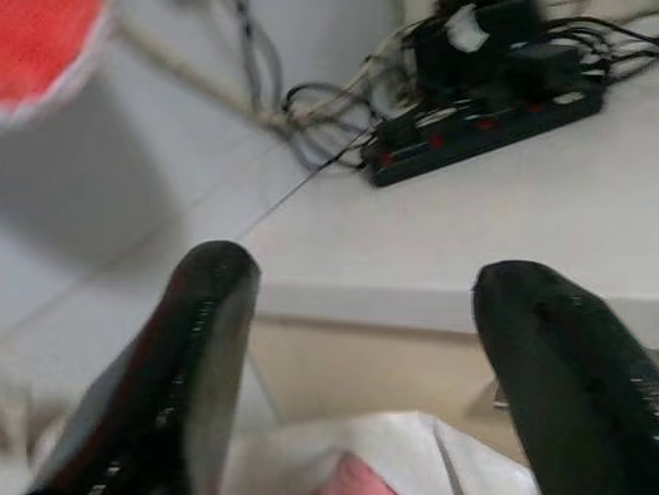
<question>Order the spot at pixel (509, 479) and the spot at pixel (203, 368) by distance to the camera: which is closest?</question>
<answer>The closer one is the spot at pixel (203, 368).</answer>
<question>How much more remote from the camera is the spot at pixel (95, 289) than the spot at pixel (5, 319)?</question>
<answer>I'd say 5.4 cm.</answer>
<question>Tell which is farther away: the spot at pixel (382, 309) or the spot at pixel (389, 47).</question>
<answer>The spot at pixel (389, 47) is the more distant one.</answer>
<question>Need depth of the spot at pixel (141, 86) from the camera.</question>
<answer>41.5 cm, roughly.</answer>
<question>Please give distance of the spot at pixel (203, 368) from the spot at pixel (382, 309).</question>
<answer>Close to 27.5 cm.</answer>
<question>Can you estimate how far the spot at pixel (95, 289) is from the spot at pixel (5, 319)?</question>
<answer>Close to 6.5 cm.</answer>
